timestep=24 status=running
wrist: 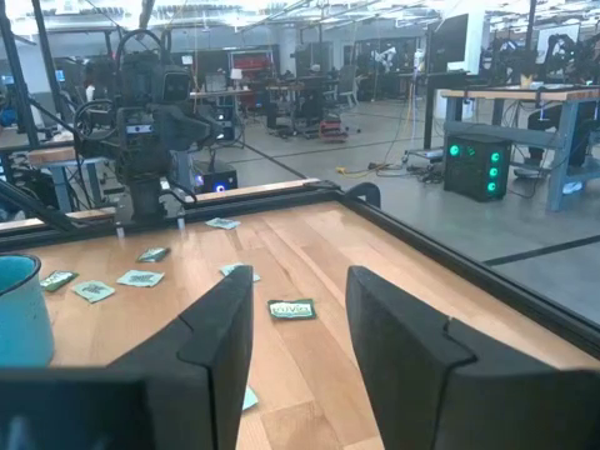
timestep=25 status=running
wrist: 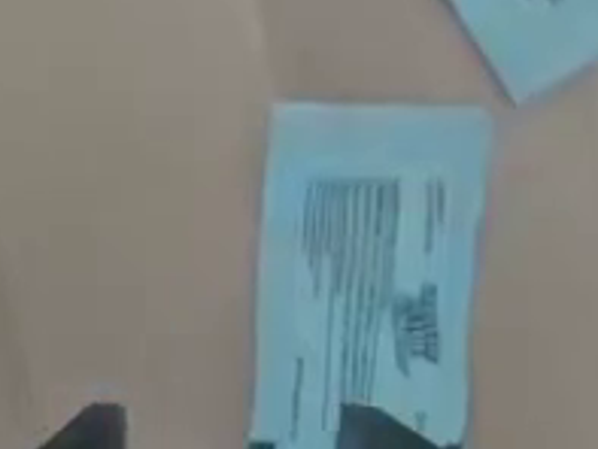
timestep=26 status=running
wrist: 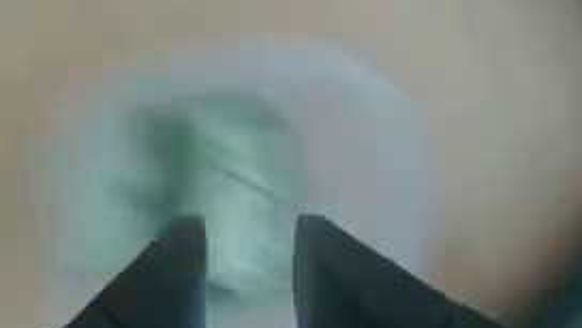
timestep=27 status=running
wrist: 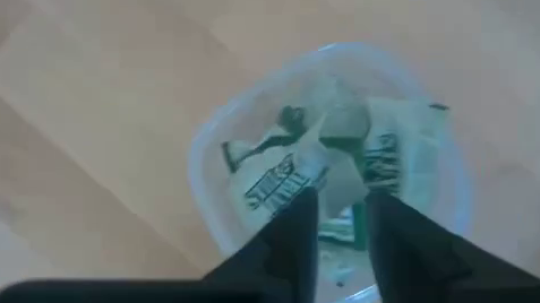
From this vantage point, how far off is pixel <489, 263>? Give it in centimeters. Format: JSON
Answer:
{"answer_cm": 6.0}
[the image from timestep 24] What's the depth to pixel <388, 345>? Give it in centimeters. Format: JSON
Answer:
{"answer_cm": 8.3}
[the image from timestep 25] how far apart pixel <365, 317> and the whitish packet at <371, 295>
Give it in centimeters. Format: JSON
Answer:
{"answer_cm": 0.3}
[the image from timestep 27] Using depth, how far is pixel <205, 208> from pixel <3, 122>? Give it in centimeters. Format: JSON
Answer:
{"answer_cm": 11.0}
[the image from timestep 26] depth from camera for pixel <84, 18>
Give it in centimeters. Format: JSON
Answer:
{"answer_cm": 17.8}
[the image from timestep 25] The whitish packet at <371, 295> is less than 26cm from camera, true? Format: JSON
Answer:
{"answer": true}
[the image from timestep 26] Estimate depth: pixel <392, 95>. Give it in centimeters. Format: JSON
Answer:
{"answer_cm": 23.2}
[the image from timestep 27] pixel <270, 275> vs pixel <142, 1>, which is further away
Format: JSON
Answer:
{"answer": "pixel <142, 1>"}
